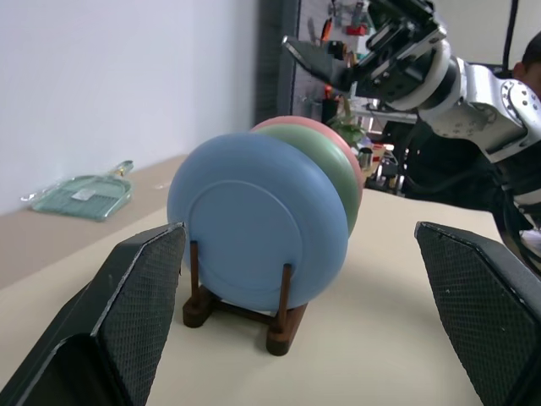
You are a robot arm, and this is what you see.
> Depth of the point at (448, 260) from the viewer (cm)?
The camera is 8.4 cm from the point at (448, 260).
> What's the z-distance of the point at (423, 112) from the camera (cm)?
30.4 cm, roughly.
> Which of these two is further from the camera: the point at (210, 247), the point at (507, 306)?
That's the point at (210, 247).
